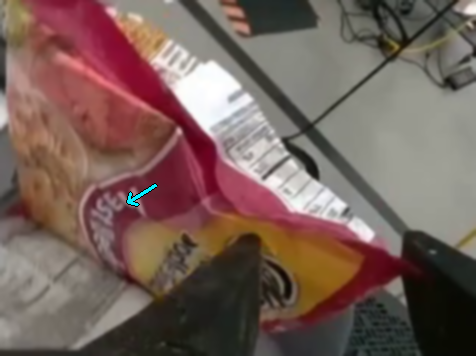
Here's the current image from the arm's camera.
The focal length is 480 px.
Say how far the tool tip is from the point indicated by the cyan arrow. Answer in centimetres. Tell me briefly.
6.1 centimetres from the fingertips.
